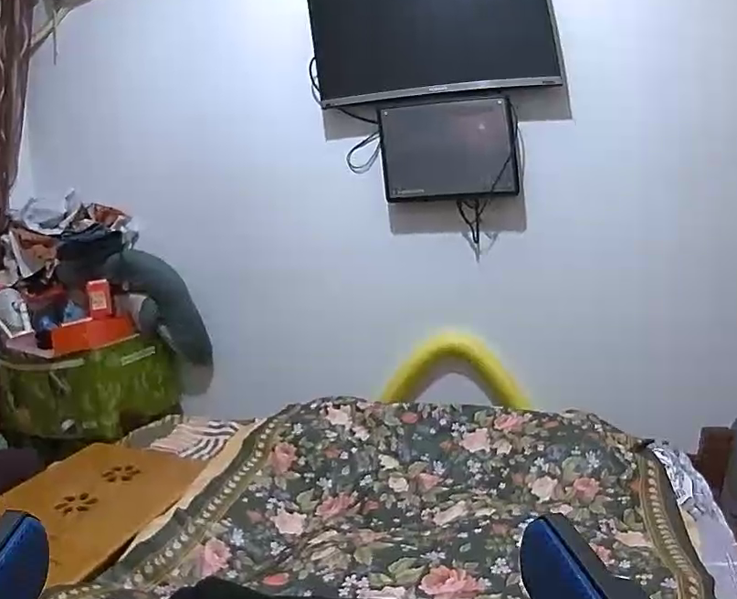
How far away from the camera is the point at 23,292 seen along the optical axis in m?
1.853

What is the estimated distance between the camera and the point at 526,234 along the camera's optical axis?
1.648 meters

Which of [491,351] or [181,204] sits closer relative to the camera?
[491,351]

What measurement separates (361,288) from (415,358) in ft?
0.923

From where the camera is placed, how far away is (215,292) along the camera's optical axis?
195.8 cm

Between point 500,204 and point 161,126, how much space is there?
1224mm

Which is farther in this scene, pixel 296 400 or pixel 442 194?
pixel 296 400

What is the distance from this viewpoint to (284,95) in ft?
5.816

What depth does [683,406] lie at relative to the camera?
1.583 metres

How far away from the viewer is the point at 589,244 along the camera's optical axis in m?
1.598

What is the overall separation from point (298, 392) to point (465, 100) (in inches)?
43.65

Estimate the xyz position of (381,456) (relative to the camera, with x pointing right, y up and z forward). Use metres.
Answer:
(0.024, -0.258, 0.915)

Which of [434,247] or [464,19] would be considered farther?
[434,247]

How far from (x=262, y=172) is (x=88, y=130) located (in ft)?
2.689

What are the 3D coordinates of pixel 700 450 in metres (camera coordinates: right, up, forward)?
(0.696, -0.281, 0.987)

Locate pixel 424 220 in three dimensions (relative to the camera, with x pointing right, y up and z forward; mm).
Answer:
(173, 243, 1726)

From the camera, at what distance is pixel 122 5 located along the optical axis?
187.6 cm

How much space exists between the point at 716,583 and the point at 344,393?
57.07 inches

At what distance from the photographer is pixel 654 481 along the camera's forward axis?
0.775 meters

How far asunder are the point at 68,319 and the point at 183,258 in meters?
0.473

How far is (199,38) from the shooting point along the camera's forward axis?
181.6 centimetres
